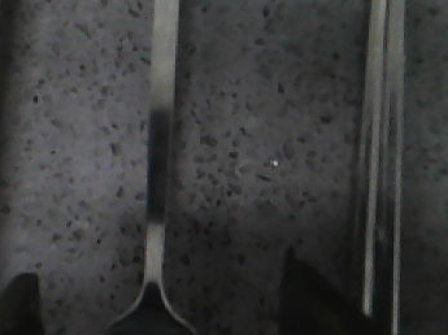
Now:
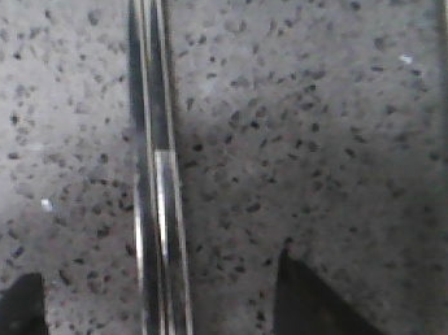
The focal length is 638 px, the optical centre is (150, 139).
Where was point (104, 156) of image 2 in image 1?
[339, 53]
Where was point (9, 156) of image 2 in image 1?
[259, 39]
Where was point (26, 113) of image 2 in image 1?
[279, 7]
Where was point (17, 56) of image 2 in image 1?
out of view
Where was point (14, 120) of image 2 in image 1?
[269, 11]
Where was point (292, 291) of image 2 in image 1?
on the gripper
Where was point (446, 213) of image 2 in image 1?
out of view
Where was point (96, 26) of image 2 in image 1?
out of view
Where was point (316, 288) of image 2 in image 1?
on the gripper
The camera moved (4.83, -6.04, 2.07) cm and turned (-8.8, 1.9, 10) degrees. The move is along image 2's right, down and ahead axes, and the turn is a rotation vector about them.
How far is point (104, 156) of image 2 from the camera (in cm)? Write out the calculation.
Same point in image 1: (339, 53)
Lens distortion: small
Without the rotation = (339, 53) rotated by (8.8, -1.9, -10) degrees = (296, -79)
Parallax in y = -79 - 156 = -235 px
Pixels from centre = -79 - 139 = -218 px
Depth = (focal length * move down - pixels from centre * move ahead) / parallax = (638 * (-6.04) - (-218) * 2.07) / (-235) = (-3853.52 - (-451.26)) / (-235) = -3402.26 / (-235) = 14.5 cm
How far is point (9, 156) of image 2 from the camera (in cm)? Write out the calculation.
Same point in image 1: (259, 39)
Lens distortion: small
Without the rotation = (259, 39) rotated by (8.8, -1.9, -10) degrees = (213, -80)
Parallax in y = -80 - 156 = -236 px
Pixels from centre = -80 - 139 = -219 px
Depth = (focal length * move down - pixels from centre * move ahead) / parallax = (638 * (-6.04) - (-219) * 2.07) / (-236) = (-3853.52 - (-453.33)) / (-236) = -3400.19 / (-236) = 14.4 cm
